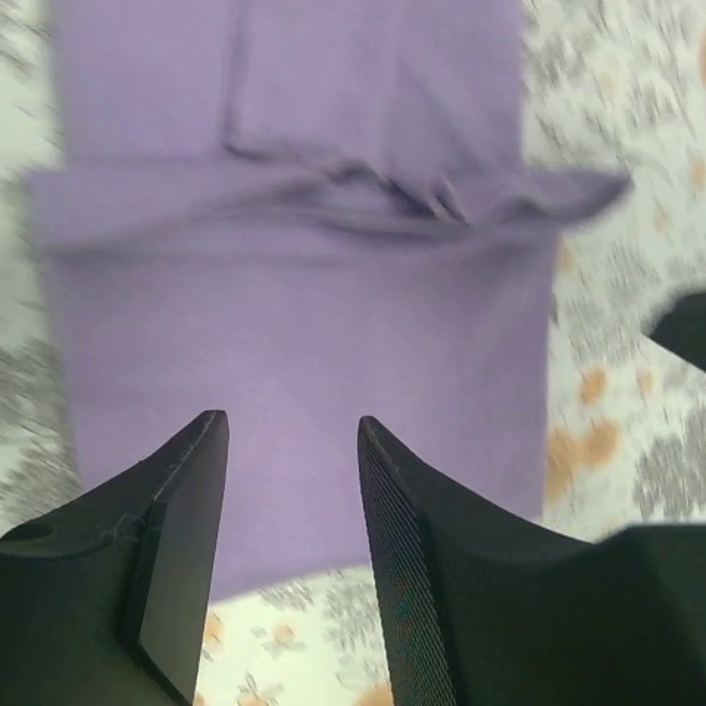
Should the TCP slide left or right to align with the floral cloth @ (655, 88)?

Right for the floral cloth.

Find the left/right offset of the lavender fabric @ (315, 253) relative to the tips of the gripper. Answer in cm.

1 cm right, approximately.

What's the approach distance from the fingertips to the floral cloth? Answer in cm.

Approx. 24 cm.

Range to the lavender fabric? Answer in cm.

Estimated at 26 cm.

